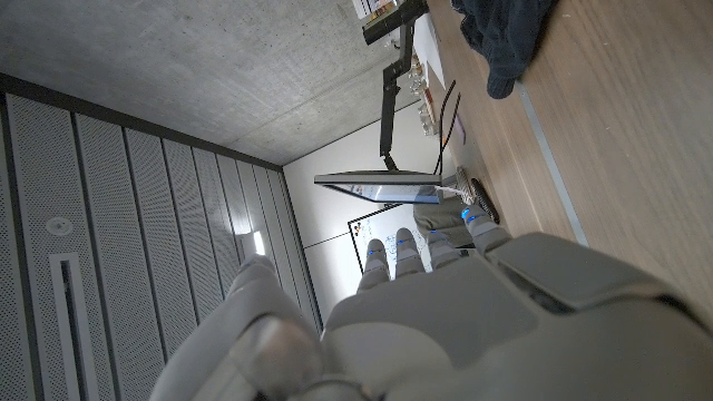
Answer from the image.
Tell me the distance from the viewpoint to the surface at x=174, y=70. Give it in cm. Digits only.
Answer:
121.9
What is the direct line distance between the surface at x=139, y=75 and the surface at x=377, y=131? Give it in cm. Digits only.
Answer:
173.8
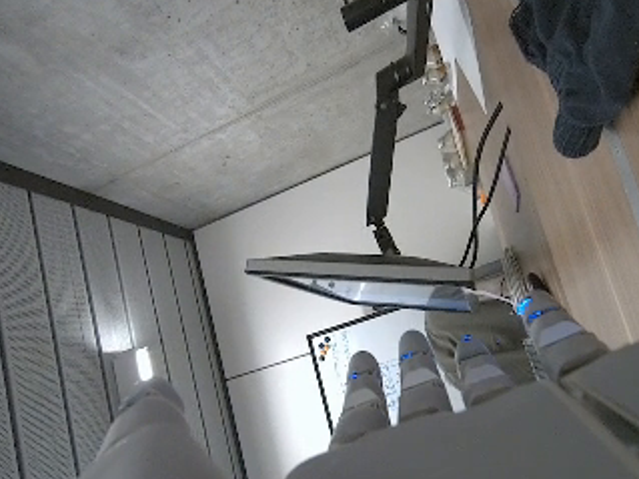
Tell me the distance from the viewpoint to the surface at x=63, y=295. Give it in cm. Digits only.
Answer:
173.7
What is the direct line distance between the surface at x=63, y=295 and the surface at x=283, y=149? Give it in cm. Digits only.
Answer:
111.1
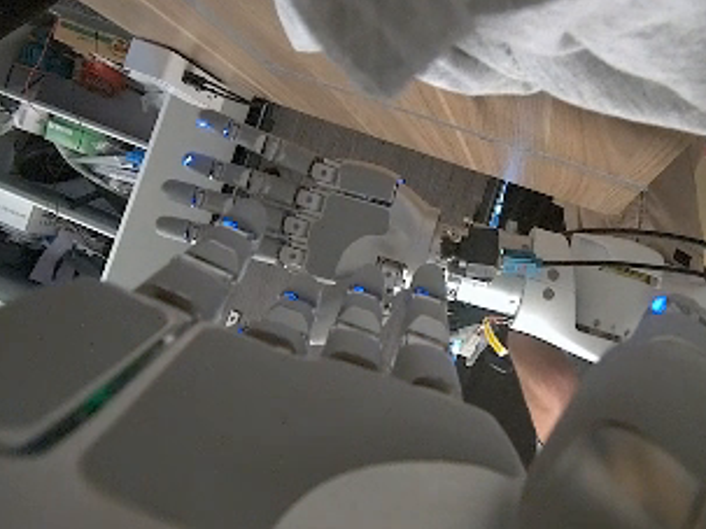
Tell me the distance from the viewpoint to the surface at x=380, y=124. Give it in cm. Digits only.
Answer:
70.5
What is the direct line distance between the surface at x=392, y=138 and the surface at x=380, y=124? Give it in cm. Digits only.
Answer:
7.0
